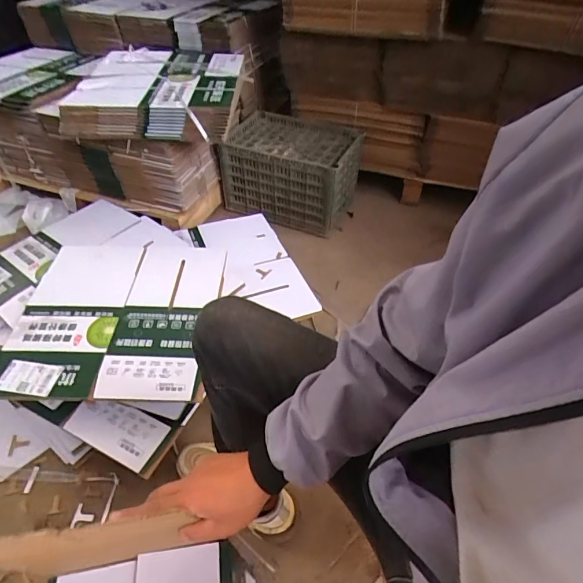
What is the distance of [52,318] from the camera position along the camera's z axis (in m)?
1.012

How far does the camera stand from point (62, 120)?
115.0 centimetres

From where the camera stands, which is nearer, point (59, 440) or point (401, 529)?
point (401, 529)

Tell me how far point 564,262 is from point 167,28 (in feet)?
5.378

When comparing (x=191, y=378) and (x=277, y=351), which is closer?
(x=277, y=351)

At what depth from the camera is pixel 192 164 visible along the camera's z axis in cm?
132.1

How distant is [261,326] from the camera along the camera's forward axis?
1.856ft

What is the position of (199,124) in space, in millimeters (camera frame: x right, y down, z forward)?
(-269, -491, 1136)

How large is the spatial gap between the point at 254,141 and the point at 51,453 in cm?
114.9

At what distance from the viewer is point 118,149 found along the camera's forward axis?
1.251 meters

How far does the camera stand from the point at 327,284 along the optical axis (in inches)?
52.30

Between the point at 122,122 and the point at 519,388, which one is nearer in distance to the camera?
the point at 519,388

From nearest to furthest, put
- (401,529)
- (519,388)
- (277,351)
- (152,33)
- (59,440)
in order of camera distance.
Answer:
1. (519,388)
2. (401,529)
3. (277,351)
4. (59,440)
5. (152,33)

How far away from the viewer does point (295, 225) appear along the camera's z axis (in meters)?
1.519

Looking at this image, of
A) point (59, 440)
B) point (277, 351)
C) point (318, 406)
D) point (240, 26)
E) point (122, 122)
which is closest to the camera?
point (318, 406)

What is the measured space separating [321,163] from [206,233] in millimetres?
456

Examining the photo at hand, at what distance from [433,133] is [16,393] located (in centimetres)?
140.3

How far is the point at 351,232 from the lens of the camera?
1.540 metres

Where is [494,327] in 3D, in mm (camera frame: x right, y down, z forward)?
(138, 24, 263)

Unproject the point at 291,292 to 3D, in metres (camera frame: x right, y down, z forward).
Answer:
(0.001, 0.004, 1.147)

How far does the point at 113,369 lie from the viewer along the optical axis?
90.9cm

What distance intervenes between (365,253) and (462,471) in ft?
4.257

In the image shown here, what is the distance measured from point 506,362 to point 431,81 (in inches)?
47.25
